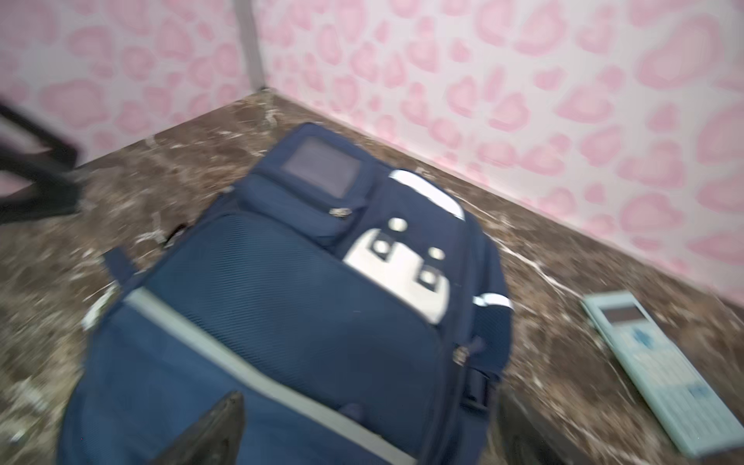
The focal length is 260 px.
left or right from the gripper to the pale grey-blue calculator seen at column 660, row 374 ... Right
the pale grey-blue calculator seen at column 660, row 374 depth along approach from the gripper tips ... 0.14 m
